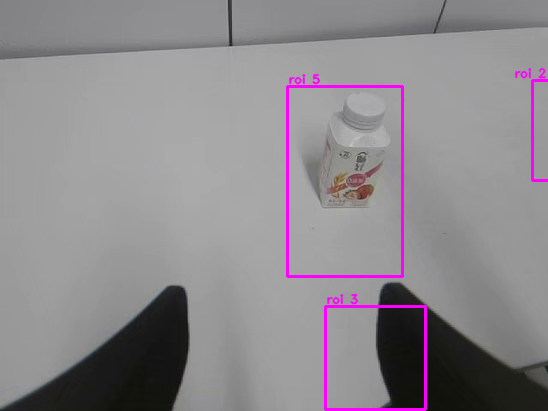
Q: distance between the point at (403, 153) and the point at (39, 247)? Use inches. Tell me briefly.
roughly 16.5 in
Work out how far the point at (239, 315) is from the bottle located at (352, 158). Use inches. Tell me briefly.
I'd say 6.9 in.
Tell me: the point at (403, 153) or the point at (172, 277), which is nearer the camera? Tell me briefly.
the point at (172, 277)
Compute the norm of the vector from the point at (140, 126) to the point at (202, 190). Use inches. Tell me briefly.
The distance is about 5.6 in.
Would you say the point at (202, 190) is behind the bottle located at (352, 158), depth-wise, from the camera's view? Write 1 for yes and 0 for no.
1
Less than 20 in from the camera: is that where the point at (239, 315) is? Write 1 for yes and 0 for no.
1
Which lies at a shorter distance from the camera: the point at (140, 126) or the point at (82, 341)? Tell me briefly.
the point at (82, 341)
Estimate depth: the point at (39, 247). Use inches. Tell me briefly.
It's 16.1 in away.
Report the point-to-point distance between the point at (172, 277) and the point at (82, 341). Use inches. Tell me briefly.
It's about 3.5 in.
